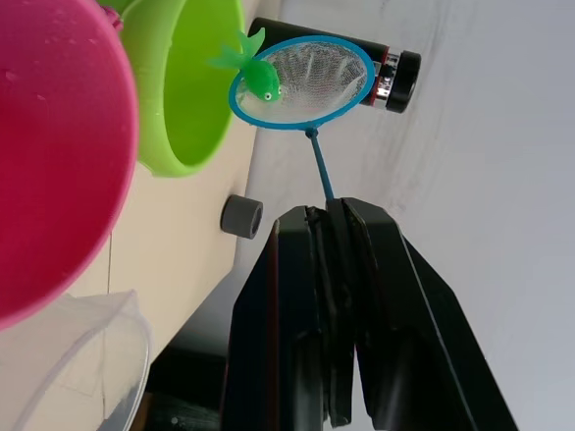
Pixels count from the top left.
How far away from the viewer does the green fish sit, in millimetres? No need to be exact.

Approx. 214 mm

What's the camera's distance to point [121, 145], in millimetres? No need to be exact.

Approx. 152 mm

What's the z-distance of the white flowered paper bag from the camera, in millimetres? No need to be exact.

This photo doesn't show any white flowered paper bag.

